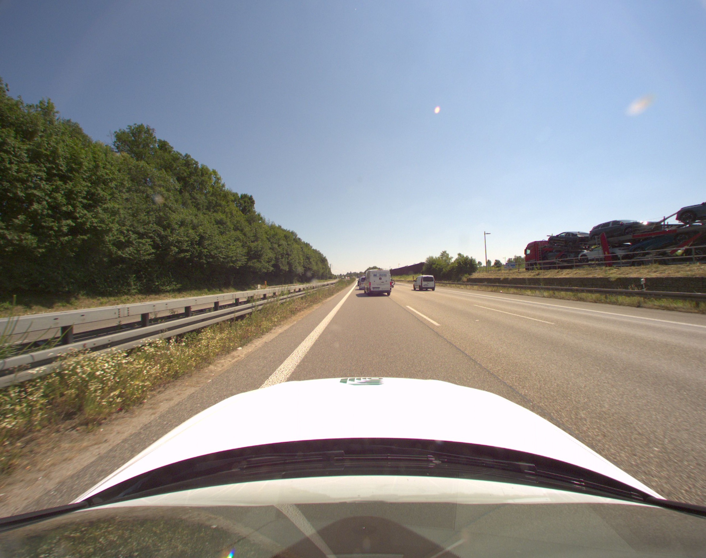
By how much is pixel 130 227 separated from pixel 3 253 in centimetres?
1007

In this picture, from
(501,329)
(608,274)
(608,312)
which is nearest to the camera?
(501,329)

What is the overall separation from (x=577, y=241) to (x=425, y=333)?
26888mm

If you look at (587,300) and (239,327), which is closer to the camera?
(239,327)

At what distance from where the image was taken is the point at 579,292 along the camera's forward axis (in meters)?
16.6

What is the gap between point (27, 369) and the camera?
3.13 meters

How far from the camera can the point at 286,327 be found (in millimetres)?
8873

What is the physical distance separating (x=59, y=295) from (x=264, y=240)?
39.0 meters

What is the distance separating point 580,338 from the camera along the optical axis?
6.42m

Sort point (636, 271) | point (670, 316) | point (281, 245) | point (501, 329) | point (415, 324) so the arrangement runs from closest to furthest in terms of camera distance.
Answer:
point (501, 329) → point (415, 324) → point (670, 316) → point (636, 271) → point (281, 245)

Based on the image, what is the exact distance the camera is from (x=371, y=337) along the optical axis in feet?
22.8

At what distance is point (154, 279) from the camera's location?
108ft

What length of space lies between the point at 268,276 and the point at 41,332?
253 ft

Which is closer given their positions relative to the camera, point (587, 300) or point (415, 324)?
point (415, 324)

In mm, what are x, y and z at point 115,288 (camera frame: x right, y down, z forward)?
(-25606, 1172, 27953)

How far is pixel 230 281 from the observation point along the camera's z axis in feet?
167

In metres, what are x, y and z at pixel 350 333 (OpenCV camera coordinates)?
(-0.21, 1.56, 7.44)

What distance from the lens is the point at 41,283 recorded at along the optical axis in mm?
21806

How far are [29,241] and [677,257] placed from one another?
42.2 metres

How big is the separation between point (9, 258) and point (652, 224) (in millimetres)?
46375

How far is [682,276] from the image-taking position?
535 inches

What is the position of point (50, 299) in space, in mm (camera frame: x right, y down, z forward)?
(-26123, 1880, 22442)

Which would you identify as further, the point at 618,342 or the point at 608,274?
the point at 608,274
